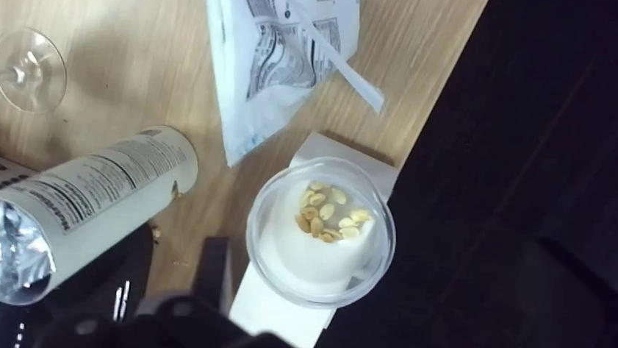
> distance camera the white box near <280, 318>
About 17.5 in.
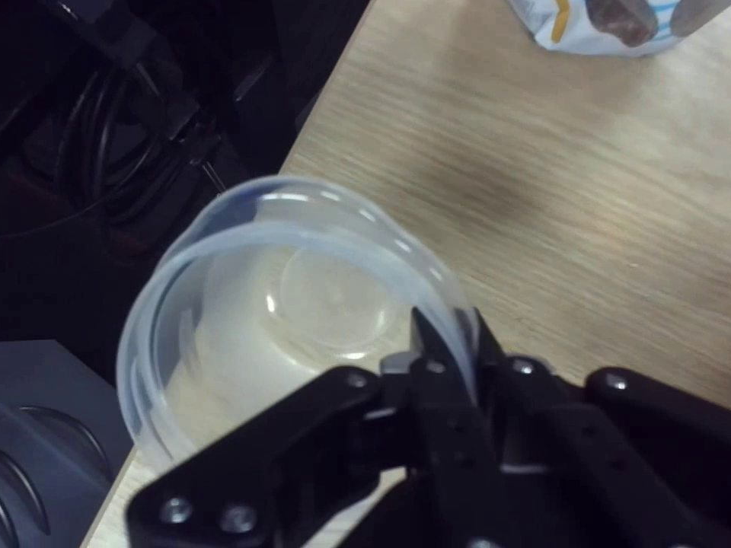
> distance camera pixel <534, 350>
About 9.9 in.
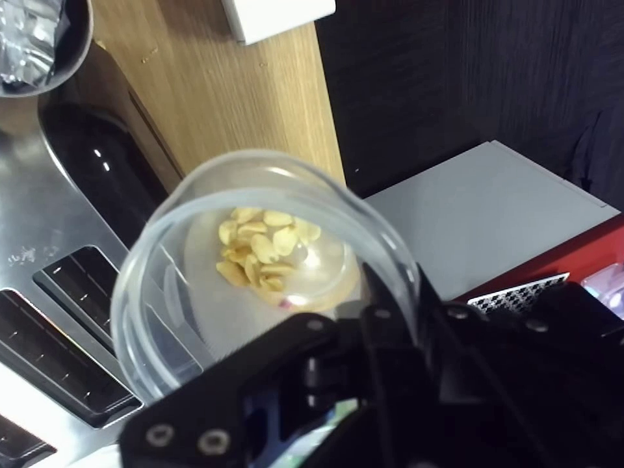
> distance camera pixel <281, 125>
About 19.0 in.
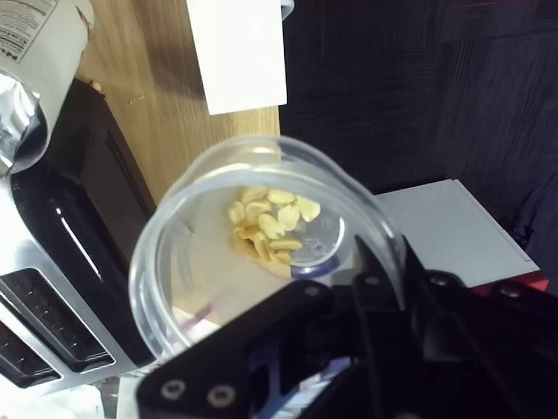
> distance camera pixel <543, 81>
About 60.5 in.
